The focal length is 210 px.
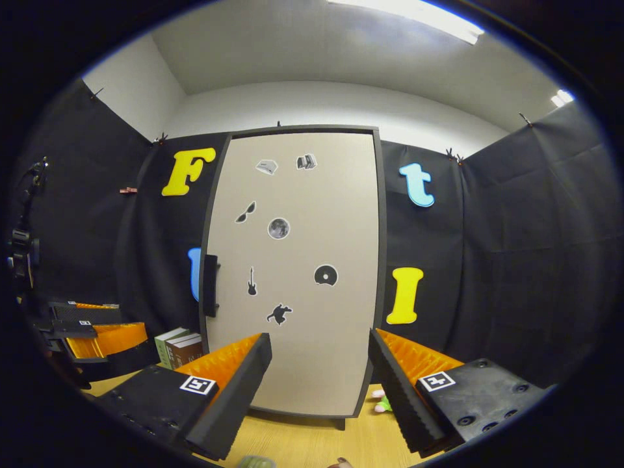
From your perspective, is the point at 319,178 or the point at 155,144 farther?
the point at 155,144

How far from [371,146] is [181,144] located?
3.642ft

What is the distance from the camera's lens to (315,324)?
37.1 centimetres

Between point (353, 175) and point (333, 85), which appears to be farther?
point (333, 85)

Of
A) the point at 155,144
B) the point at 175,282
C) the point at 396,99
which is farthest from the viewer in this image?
the point at 396,99

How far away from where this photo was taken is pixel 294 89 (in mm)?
1103

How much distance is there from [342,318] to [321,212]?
9.40 inches

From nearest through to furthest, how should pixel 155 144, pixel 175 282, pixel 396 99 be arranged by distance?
pixel 175 282 → pixel 155 144 → pixel 396 99

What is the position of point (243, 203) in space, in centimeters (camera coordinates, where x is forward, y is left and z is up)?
(43.7, 15.0, 7.7)

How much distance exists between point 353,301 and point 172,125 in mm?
1555

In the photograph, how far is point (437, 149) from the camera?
1.036 m

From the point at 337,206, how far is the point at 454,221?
86.7 centimetres

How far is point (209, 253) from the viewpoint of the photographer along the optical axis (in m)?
0.425

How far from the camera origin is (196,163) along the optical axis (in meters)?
0.924

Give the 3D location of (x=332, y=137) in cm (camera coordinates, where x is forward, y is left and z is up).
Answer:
(44.5, -4.7, 25.9)

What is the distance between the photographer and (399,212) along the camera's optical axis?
36.07 inches

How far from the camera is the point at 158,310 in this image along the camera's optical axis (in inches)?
31.16

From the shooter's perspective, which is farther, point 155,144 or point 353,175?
point 155,144

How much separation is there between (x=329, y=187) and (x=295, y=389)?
51.5 cm

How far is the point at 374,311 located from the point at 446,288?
755mm

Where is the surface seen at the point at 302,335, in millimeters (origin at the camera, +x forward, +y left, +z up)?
(370, 19, -228)

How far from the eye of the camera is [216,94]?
108.1 cm

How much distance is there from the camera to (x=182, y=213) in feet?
2.876
